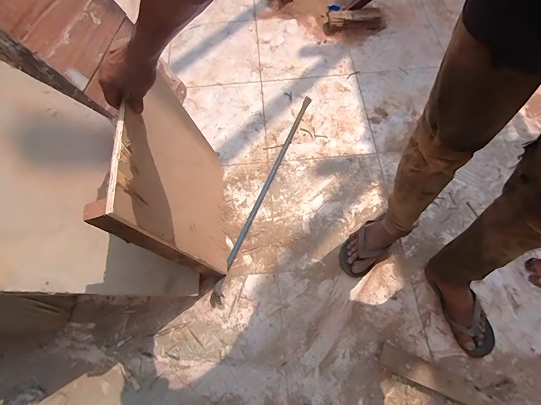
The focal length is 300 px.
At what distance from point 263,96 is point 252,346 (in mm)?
926

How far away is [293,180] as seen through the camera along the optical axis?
1068 mm

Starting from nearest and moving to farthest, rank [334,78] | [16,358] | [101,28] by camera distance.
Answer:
[16,358] < [101,28] < [334,78]

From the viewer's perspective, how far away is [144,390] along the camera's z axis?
0.794m

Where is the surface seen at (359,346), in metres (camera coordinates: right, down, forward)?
(0.245, 0.399, 0.833)

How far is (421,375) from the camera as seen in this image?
2.559 feet

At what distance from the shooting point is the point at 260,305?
888mm

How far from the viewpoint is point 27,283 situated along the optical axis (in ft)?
1.665

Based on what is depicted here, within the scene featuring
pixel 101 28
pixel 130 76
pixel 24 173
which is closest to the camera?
pixel 130 76

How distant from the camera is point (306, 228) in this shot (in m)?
0.982

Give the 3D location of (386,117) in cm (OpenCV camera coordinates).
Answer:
(44.5, -32.9, 115.9)

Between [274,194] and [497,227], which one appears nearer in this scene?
[497,227]

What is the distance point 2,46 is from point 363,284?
1002 mm

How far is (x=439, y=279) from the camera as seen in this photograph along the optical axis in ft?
2.615

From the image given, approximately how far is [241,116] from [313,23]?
0.628 metres

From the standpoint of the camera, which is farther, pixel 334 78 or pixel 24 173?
pixel 334 78

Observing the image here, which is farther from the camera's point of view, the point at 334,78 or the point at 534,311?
the point at 334,78

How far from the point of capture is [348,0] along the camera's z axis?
1.487 meters

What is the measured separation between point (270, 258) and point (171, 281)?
0.305m

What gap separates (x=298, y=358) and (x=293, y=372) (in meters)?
0.037

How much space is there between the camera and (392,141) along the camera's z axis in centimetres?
111.7

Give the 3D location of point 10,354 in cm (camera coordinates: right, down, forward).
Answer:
(-69.8, 40.9, 80.8)

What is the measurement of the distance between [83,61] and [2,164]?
44.8cm
